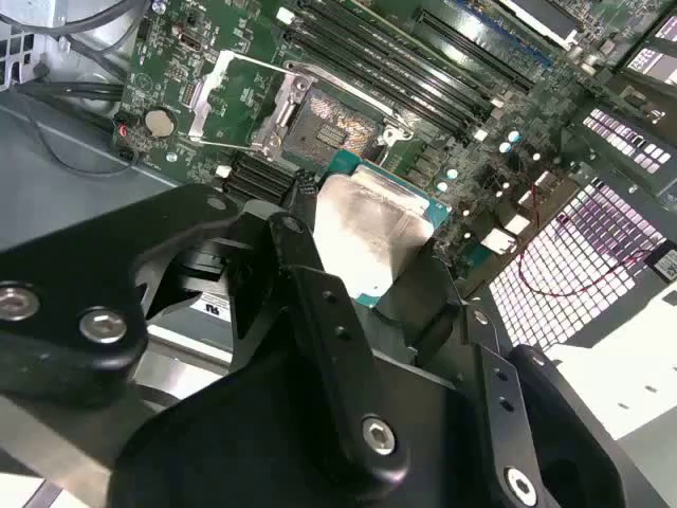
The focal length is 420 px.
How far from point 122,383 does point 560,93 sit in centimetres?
31.7

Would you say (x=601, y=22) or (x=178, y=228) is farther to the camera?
(x=601, y=22)

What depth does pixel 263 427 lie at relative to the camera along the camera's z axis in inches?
2.51

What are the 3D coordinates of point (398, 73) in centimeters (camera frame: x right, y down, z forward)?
(4.1, -11.9, 27.9)

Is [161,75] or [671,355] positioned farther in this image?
[671,355]

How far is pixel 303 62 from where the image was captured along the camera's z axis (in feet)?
0.91

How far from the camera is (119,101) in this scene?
305 millimetres

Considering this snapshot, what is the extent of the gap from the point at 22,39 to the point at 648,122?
1.244 feet

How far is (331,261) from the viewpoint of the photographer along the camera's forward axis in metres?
0.14

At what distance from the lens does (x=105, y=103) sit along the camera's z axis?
312 mm

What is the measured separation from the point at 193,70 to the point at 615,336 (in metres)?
0.30

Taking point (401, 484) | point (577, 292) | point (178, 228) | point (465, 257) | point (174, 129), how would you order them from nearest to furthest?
point (401, 484) < point (178, 228) < point (577, 292) < point (174, 129) < point (465, 257)

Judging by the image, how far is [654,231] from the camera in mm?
226

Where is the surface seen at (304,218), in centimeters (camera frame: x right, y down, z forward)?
(-1.0, -1.0, 12.5)

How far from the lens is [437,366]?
0.348 ft

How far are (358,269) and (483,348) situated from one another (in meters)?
0.06

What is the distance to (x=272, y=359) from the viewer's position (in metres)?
0.08

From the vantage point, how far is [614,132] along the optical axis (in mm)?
255

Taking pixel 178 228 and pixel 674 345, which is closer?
pixel 178 228

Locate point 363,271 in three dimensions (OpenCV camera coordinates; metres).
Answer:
(0.009, 0.007, 0.148)

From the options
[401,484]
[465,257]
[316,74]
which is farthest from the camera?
[465,257]

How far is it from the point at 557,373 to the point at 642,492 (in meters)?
0.03

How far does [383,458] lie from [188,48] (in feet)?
0.95
